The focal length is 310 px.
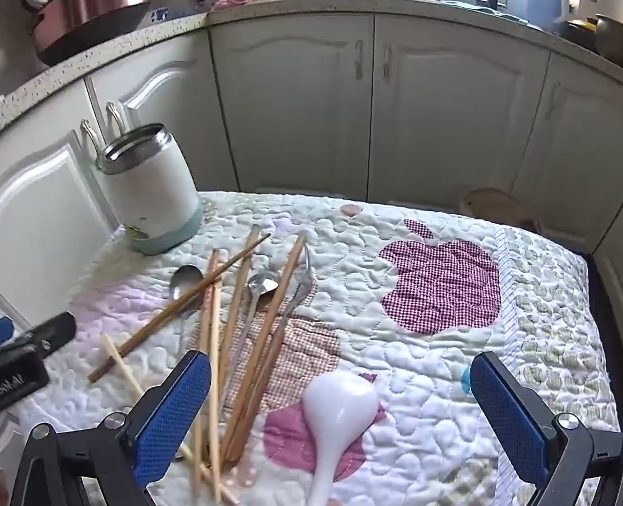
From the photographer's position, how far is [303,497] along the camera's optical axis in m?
0.159

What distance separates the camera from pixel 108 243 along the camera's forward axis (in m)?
0.359

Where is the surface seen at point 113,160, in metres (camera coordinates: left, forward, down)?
(0.203, 0.258, -0.096)

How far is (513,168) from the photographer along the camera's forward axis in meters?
0.753

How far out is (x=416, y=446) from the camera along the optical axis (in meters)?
0.176

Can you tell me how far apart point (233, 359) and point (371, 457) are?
0.434 feet

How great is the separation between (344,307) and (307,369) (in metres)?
0.066

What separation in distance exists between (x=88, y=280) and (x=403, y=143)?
0.814m

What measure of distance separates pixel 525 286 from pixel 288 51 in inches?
30.40

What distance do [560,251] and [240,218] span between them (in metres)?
0.399

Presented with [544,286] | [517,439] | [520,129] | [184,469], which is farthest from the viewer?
[520,129]

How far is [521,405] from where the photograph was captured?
6.7 cm

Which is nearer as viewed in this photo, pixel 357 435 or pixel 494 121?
pixel 357 435

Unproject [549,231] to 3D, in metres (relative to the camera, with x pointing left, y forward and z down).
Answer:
(-0.825, 0.846, -0.087)

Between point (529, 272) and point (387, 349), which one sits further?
point (529, 272)

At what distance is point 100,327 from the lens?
265mm

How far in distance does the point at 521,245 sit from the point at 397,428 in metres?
0.256

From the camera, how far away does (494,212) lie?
2.682 ft

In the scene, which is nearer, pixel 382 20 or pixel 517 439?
pixel 517 439

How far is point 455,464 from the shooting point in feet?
0.529

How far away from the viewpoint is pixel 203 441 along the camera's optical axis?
18.6cm

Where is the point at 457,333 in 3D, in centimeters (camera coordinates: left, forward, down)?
(-12.3, 23.5, 6.8)

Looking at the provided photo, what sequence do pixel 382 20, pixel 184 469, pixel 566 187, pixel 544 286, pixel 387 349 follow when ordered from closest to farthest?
1. pixel 184 469
2. pixel 387 349
3. pixel 544 286
4. pixel 382 20
5. pixel 566 187
